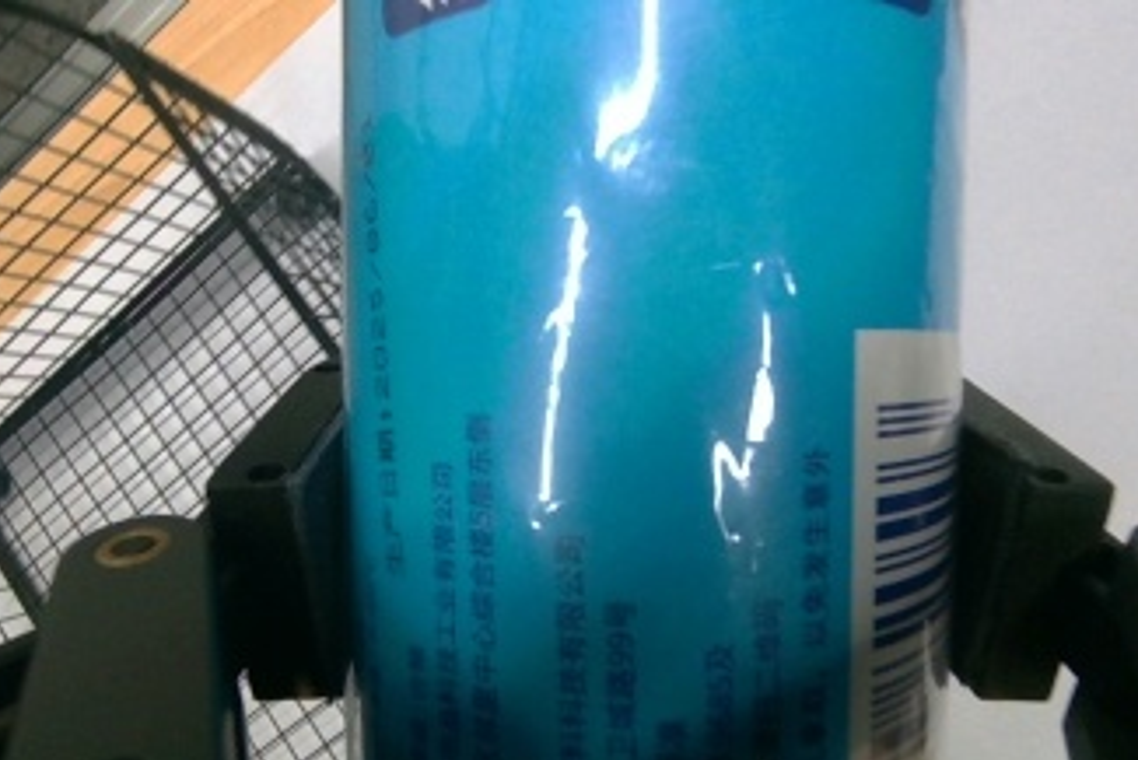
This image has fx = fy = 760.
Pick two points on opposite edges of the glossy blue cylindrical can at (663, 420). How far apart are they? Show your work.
Actual span ≈ 5.8 cm
Opposite edges: (351, 420), (954, 420)
Span in pixels = 954 − 351 = 603 px
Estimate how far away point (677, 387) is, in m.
0.063
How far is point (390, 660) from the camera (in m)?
0.072
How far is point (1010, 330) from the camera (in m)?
0.246
